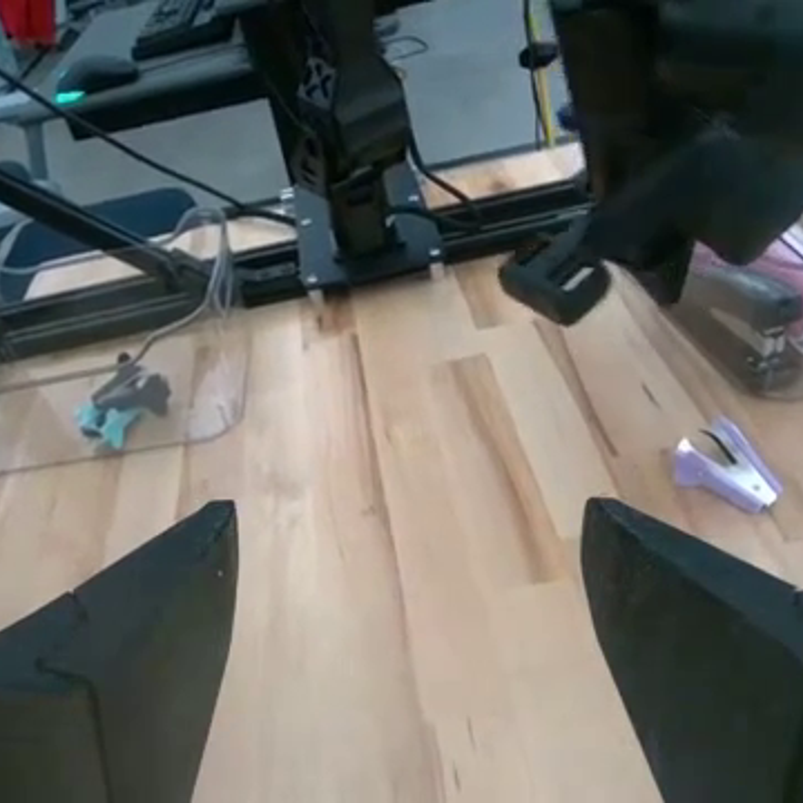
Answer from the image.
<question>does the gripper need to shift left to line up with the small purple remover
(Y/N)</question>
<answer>N</answer>
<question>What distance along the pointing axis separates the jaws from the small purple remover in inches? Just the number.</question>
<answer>10.5</answer>
